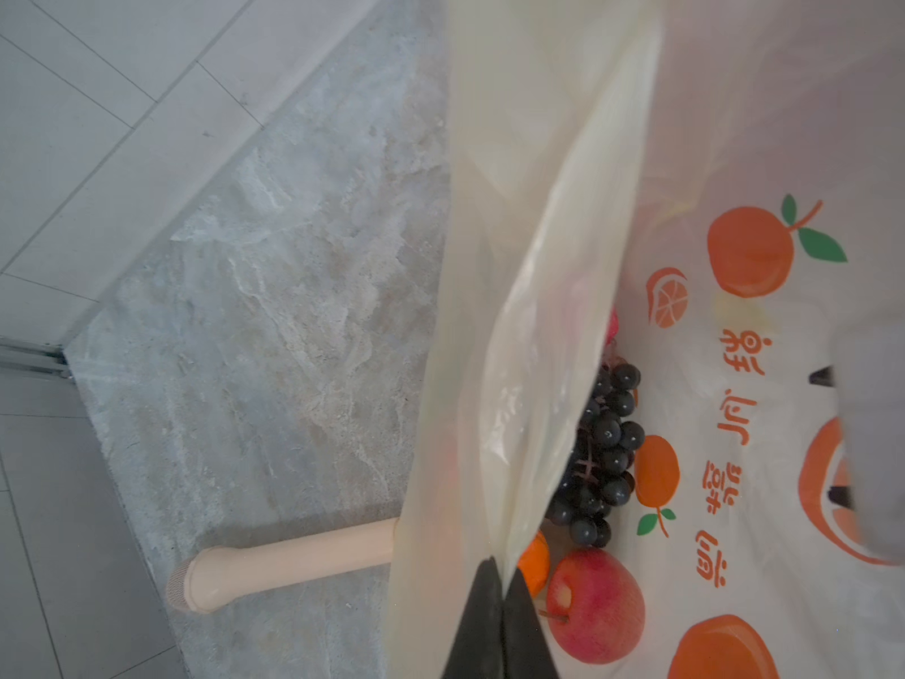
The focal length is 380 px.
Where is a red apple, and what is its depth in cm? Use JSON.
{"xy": [596, 597], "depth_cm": 24.9}
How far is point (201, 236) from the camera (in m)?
0.42
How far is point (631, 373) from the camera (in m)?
0.28
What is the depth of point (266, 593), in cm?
33.4
